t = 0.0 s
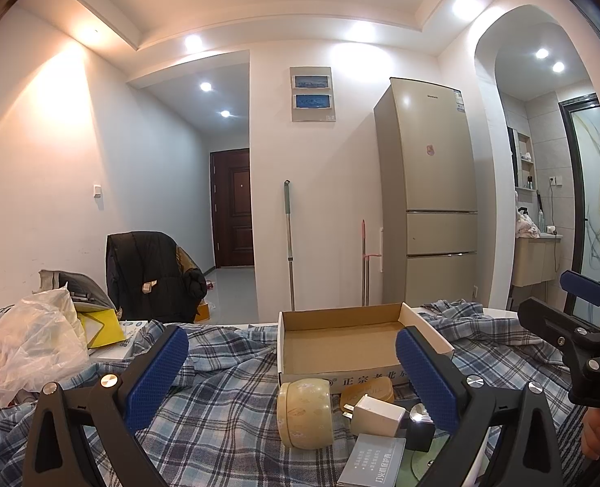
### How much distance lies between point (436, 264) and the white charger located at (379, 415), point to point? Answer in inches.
52.6 inches.

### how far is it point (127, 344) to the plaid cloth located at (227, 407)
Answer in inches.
9.2 inches.

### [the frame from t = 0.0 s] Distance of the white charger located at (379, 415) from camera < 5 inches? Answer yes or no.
No.

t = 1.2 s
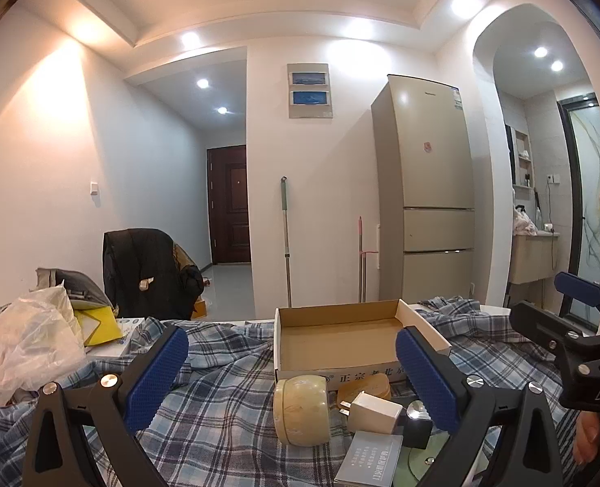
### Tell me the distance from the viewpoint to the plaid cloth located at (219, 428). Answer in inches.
8.0 inches.

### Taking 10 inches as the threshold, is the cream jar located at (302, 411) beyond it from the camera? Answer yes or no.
No.

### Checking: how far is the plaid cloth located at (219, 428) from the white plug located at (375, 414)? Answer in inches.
6.4 inches.

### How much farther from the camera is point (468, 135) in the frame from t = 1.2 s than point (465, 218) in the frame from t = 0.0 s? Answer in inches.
7.9 inches.

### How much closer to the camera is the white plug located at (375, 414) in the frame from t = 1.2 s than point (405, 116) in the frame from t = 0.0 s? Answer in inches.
40.1 inches.

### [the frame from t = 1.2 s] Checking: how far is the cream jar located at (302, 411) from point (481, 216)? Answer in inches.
73.5 inches.

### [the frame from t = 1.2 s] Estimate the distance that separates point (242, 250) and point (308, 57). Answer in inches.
134.3 inches.

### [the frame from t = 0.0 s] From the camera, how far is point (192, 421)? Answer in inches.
8.3 inches.

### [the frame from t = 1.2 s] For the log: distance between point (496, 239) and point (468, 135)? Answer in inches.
31.8 inches.

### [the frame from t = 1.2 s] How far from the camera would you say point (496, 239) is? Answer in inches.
53.4 inches.

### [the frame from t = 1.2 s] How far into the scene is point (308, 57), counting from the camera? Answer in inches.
62.8 inches.

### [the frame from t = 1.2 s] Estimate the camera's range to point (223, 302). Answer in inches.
100.7 inches.

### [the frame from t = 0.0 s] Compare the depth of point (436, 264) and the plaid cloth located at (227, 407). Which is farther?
Point (436, 264).

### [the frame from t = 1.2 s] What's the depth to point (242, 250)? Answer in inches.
172.9 inches.

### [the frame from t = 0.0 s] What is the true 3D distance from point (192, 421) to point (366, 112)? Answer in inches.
78.2 inches.

